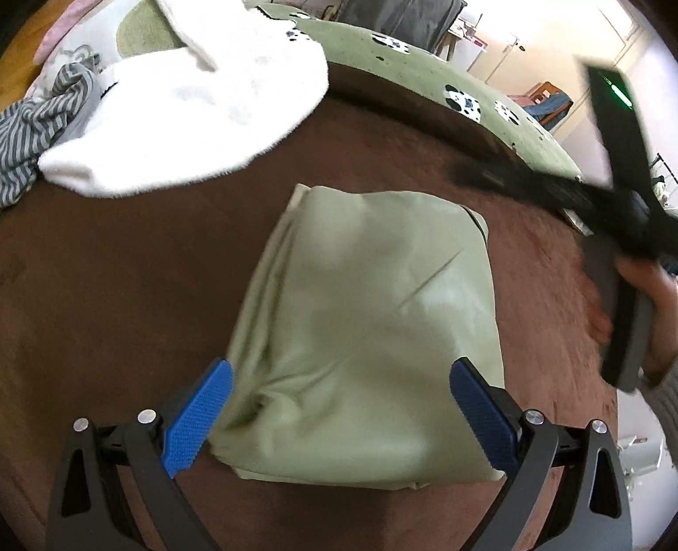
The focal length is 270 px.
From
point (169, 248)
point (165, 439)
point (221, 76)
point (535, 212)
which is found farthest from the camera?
point (535, 212)

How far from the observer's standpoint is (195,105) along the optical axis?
31.1 centimetres

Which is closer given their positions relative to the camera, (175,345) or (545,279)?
(175,345)

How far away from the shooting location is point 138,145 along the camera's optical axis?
26.8 cm

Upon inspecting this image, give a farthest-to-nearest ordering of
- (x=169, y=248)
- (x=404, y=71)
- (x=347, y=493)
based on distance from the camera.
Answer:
1. (x=404, y=71)
2. (x=169, y=248)
3. (x=347, y=493)

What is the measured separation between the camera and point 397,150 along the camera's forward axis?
18.47 inches

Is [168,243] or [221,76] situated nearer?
[168,243]

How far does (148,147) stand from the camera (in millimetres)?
274

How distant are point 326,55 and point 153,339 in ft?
1.777

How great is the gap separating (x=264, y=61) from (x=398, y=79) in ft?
0.857

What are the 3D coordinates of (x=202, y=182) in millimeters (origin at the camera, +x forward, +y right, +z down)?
(296, -169, -118)

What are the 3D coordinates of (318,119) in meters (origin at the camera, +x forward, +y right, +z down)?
(0.435, -0.036, -0.282)

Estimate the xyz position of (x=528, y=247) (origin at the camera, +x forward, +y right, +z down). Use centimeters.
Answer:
(50.5, 42.6, -6.7)

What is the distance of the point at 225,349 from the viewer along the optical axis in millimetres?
228

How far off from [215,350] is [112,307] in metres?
0.119

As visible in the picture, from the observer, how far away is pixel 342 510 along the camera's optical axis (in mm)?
186

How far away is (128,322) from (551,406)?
631 mm

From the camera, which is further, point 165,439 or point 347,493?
point 347,493

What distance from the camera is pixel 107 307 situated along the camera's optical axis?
194 millimetres

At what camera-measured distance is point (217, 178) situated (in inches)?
12.06

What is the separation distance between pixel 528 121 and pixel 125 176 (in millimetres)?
981

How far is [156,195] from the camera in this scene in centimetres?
26.5

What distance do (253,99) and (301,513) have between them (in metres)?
0.514
